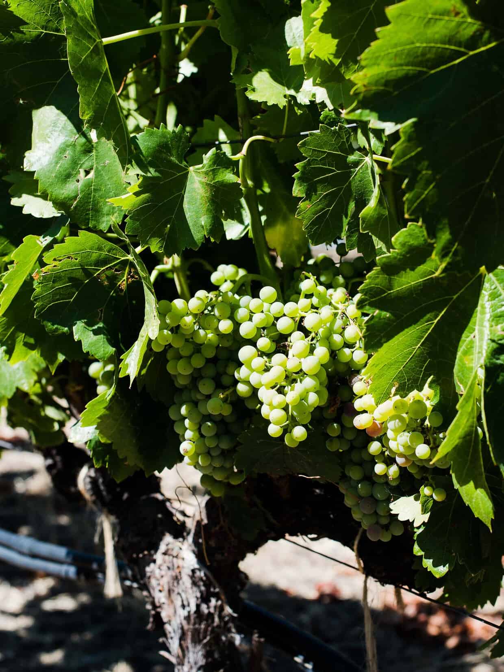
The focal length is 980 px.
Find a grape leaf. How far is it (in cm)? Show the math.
Pixel: (415, 318)
Endpoints: (410, 391), (416, 224)
Size in the image = sqrt((416 - 410)^2 + (391 - 224)^2) = 167 px
Real size ≈ 11.5 cm
Depth = focal length * real size / size in the image = 980 * 11.5 / 167 = 67.5 cm
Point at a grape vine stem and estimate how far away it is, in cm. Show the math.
Pixel: (253, 193)
Endpoints: (236, 89), (279, 292)
Size in the image = sqrt((279 - 236)^2 + (292 - 89)^2) = 208 px
Real size ≈ 17.5 cm
Depth = focal length * real size / size in the image = 980 * 17.5 / 208 = 82.5 cm
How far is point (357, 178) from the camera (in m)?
0.754
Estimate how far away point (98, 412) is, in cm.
80.9
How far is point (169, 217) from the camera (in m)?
0.766
